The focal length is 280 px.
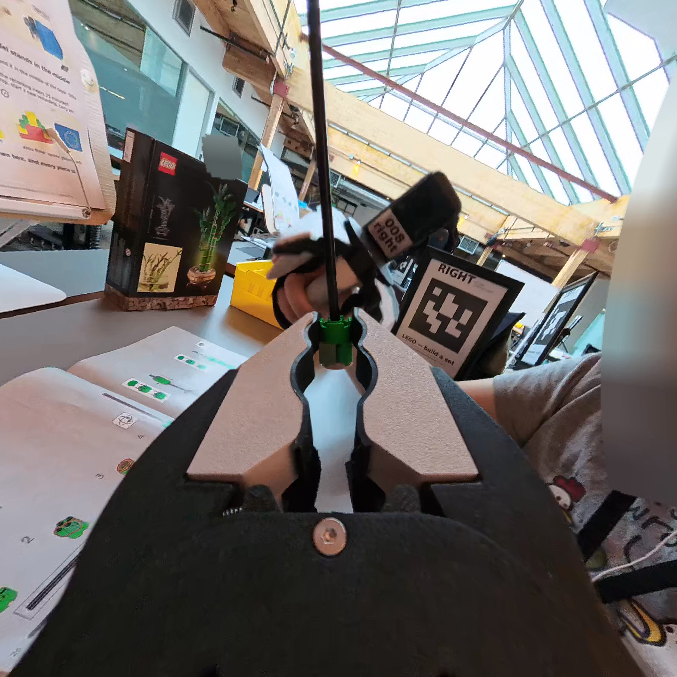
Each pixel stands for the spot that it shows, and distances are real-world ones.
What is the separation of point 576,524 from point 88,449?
1.556 ft

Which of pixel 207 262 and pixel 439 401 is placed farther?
pixel 207 262

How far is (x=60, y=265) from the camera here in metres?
0.510

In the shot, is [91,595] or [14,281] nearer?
[91,595]

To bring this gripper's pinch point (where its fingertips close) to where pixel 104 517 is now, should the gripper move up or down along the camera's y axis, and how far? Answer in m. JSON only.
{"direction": "down", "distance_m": 0.050}

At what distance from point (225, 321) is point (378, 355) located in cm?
55.6

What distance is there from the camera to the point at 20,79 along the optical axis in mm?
310

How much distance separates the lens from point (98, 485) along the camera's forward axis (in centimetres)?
22.9

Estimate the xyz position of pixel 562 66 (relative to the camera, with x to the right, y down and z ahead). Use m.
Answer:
(3.610, -4.376, 4.569)

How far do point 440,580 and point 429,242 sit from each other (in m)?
0.804

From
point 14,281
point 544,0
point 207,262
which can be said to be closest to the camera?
point 14,281

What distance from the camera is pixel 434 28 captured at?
496.3 cm

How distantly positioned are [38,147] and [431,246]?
2.352 feet

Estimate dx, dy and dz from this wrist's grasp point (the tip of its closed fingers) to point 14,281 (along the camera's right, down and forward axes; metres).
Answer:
(-0.466, -0.068, 0.256)

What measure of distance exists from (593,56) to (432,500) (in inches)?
270.77

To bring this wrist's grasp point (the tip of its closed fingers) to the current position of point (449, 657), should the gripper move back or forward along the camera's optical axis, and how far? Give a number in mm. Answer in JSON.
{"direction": "back", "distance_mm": 115}

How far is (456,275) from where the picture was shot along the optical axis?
72.2 cm

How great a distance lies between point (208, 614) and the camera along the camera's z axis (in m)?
0.042

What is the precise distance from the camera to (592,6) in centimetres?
366.4

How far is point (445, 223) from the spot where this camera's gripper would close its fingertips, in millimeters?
158

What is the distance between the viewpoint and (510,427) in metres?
0.390

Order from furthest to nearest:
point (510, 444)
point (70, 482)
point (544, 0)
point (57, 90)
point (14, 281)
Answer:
point (544, 0) > point (14, 281) > point (57, 90) > point (70, 482) > point (510, 444)

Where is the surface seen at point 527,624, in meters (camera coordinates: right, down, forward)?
(0.027, 0.041, 0.041)

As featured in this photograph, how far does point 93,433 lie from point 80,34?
224.77 inches

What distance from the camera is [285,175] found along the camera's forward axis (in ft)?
5.209

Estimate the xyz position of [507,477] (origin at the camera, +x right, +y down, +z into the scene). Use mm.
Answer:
(38, 31, 63)

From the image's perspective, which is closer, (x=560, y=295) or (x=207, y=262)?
(x=207, y=262)
